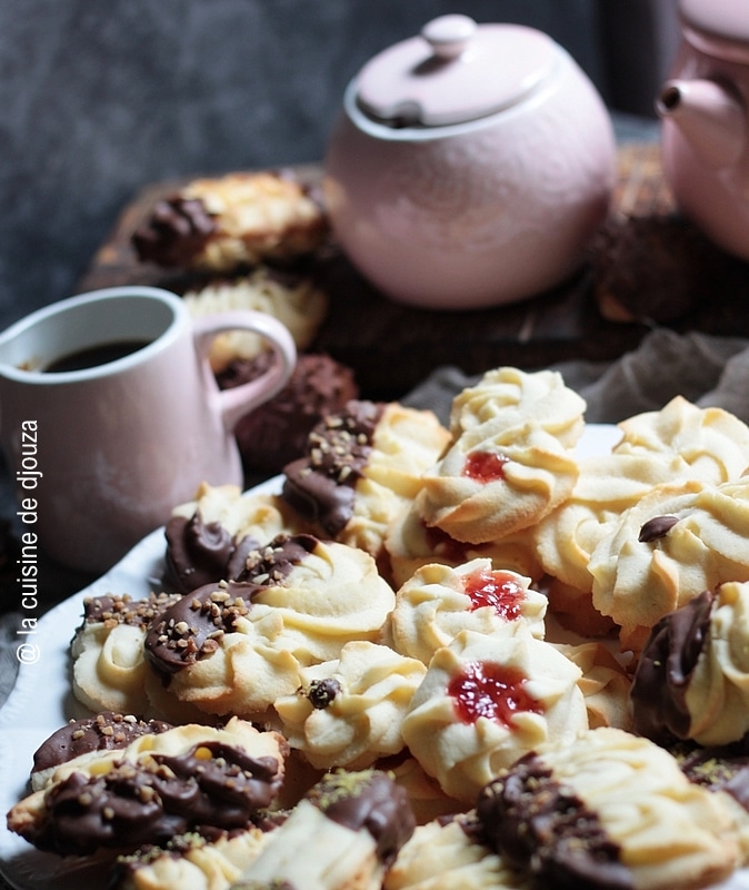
- How far is the pale yellow cookie seen at [491, 706] from where the picture was taken (mm)?
- 387 millimeters
- Which sits in front relative to the camera, the piped butter cookie seen at [232, 221] or the mug handle seen at [260, 384]?
- the mug handle
- Depth to the spot at pixel [720, 35], please. (in mm)
- 523 millimeters
- how far away is the teapot lid seen at [455, 72] from the pale yellow cookie seen at [491, 706]
(in mm)
- 251 millimeters
- depth from camera for the teapot lid seen at [455, 72]
(in mm)
- 560 millimeters
- The spot at pixel [301, 418] further away than the swirled shortbread cookie seen at [155, 789]?
- yes
- I want to know how far the spot at pixel [62, 574] is from the camera. (in mm)
- 515 millimeters
- If I'm looking through this camera, how far away is the spot at pixel [660, 461] (mm)?
- 436 millimeters
